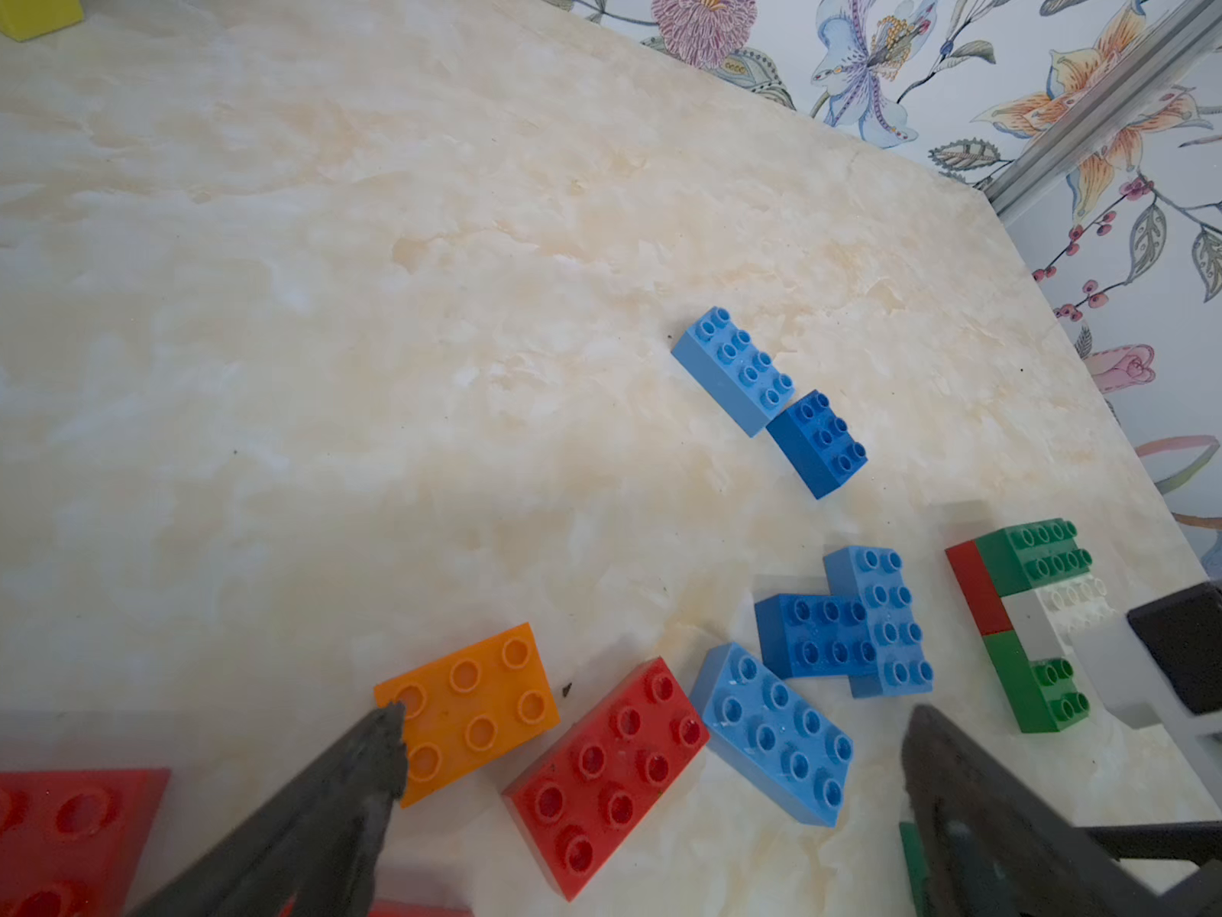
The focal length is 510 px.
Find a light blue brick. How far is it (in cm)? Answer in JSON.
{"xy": [772, 733], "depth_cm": 18.6}
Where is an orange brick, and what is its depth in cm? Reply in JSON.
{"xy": [476, 698], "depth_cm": 15.4}
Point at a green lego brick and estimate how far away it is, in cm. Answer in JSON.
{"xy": [1032, 555], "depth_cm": 27.5}
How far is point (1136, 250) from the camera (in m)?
0.554
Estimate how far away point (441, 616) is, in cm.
17.7
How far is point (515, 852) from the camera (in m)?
0.158
